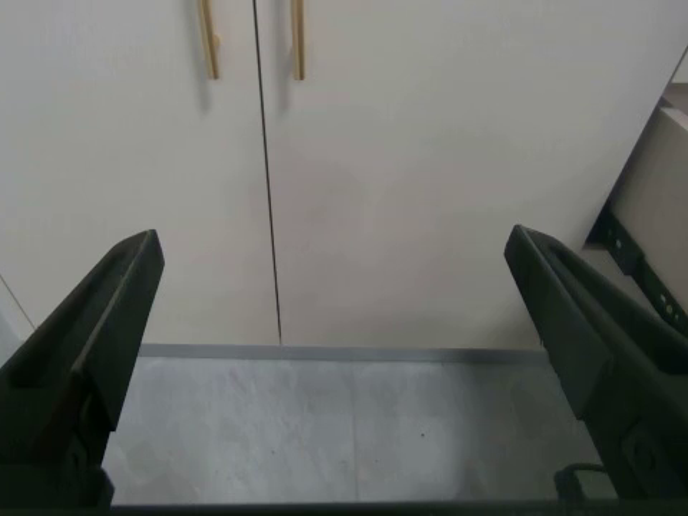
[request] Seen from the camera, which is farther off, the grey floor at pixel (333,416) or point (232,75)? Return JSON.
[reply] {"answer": "grey floor at pixel (333,416)"}
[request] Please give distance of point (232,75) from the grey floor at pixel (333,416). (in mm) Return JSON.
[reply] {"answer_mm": 562}
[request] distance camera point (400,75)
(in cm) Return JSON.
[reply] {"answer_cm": 46.1}
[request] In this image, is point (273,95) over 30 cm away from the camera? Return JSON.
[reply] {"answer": true}
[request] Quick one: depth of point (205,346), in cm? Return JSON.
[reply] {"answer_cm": 82.3}
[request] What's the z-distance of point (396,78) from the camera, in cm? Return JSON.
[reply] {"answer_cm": 46.2}
